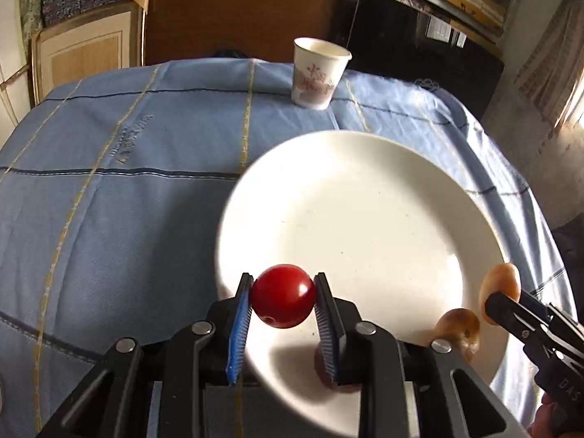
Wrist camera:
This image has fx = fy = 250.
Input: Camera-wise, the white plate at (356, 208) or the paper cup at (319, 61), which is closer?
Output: the white plate
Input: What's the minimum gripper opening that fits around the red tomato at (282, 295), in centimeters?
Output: 2.9 cm
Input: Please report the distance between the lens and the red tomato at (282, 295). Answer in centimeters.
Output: 10.4 cm
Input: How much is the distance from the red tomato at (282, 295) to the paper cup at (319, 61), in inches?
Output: 10.5 in
